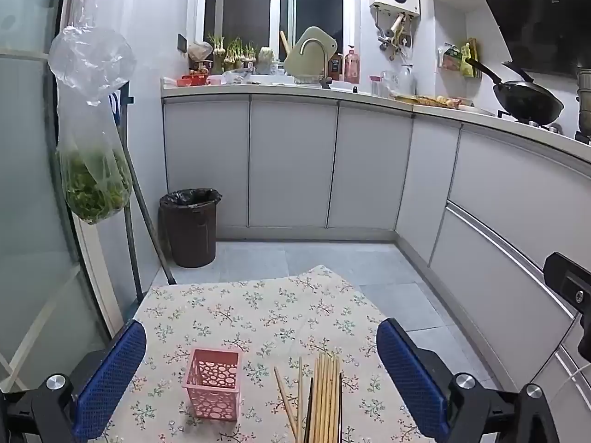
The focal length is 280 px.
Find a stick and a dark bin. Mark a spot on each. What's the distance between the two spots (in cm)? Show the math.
Stick: pixel (299, 409), depth ≈ 40.2 cm
Dark bin: pixel (187, 211), depth ≈ 112.2 cm
Offset across the image ≈ 54.1 cm
Depth offset = 112.2 − 40.2 = 72.0 cm
Straight-line distance = √(offset across the image² + depth offset²) = √(54.1² + 72.0²) = 90.1 cm
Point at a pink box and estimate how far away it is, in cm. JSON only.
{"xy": [210, 380], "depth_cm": 43.6}
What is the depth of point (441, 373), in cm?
7.1
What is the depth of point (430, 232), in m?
1.13
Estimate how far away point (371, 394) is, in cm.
42.5
